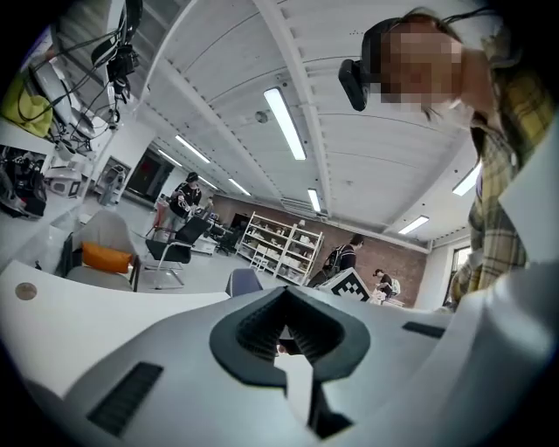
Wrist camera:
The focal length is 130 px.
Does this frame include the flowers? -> No
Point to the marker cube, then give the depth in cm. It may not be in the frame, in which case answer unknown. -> <349, 284>, 18 centimeters
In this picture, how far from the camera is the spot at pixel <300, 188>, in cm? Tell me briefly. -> It's 395 centimeters away.
